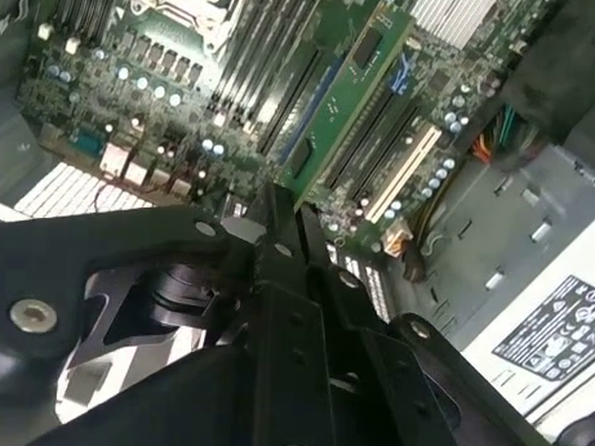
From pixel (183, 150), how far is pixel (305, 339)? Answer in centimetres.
33.0 cm
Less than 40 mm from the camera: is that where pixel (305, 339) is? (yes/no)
no
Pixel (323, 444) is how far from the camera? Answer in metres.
0.069 m
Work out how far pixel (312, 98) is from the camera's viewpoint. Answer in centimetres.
37.8 cm
